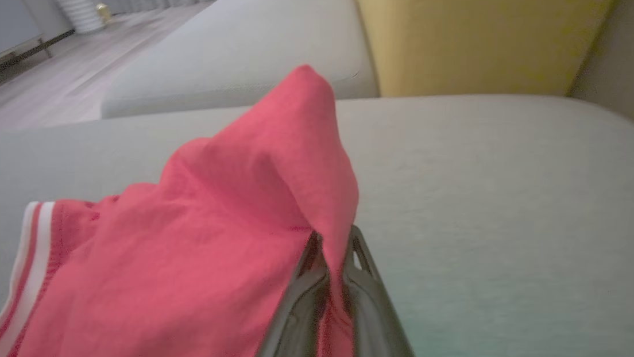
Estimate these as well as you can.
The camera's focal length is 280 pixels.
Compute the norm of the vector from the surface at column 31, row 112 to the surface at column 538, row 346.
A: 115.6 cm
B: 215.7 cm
B
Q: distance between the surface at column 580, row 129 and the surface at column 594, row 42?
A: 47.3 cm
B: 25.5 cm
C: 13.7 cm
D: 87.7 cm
B
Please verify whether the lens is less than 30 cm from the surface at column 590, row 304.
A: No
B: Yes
B
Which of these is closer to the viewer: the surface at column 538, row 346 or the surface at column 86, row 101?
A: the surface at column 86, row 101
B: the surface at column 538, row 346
B
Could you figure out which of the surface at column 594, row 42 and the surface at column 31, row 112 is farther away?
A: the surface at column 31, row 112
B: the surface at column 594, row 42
A
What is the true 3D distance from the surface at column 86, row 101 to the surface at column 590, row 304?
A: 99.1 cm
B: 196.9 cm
B
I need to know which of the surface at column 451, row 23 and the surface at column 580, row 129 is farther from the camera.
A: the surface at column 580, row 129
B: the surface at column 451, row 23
B
